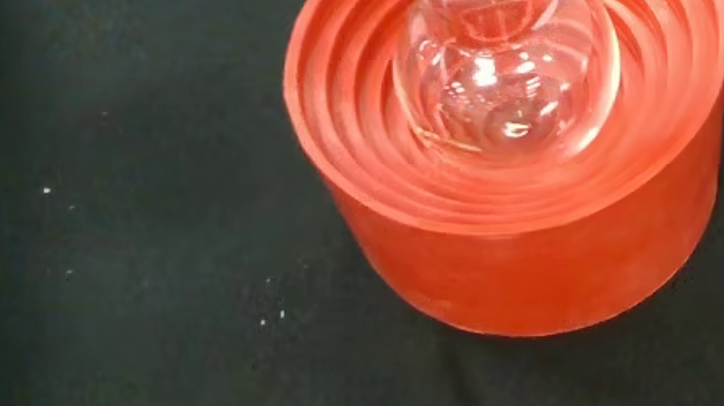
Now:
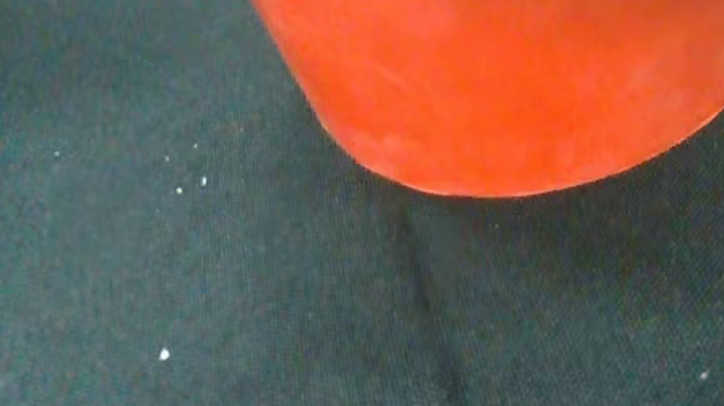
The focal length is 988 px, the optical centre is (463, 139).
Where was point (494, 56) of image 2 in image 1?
[535, 272]
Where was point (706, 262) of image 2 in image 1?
[679, 398]
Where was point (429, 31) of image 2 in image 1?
[491, 261]
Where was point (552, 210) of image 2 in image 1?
[564, 351]
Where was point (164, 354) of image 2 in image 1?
out of view
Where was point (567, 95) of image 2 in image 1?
[582, 286]
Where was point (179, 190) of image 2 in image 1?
[262, 322]
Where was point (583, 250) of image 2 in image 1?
[590, 386]
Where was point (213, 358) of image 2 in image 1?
out of view
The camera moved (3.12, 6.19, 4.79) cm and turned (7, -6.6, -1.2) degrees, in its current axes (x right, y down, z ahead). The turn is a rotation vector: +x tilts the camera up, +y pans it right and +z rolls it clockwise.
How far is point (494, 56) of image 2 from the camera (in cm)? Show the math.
Match in image 1: (535, 272)
Lens distortion: small
With the camera's turn undone = (535, 272) rotated by (-7, 6.6, 1.2) degrees = (650, 404)
Shift in y = 404 - 56 = 348 px
Pixels from centre = 404 - 139 = 265 px
Depth = (focal length × move down - pixels from centre × move ahead) / shift = (988 × 6.19 - 265 × 4.79) / 348 = (6115.72 - 1269.35) / 348 = 4846.37 / 348 = 13.9 cm
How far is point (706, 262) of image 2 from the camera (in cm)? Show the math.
Match in image 1: (679, 398)
Lens distortion: small
With the camera's turn undone = (679, 398) rotated by (-7, 6.6, 1.2) degrees = (807, 549)
Shift in y = 549 - 262 = 287 px
Pixels from centre = 549 - 139 = 410 px
Depth = (focal length × move down - pixels from centre × move ahead) / shift = (988 × 6.19 - 410 × 4.79) / 287 = (6115.72 - 1963.9) / 287 = 4151.82 / 287 = 14.5 cm
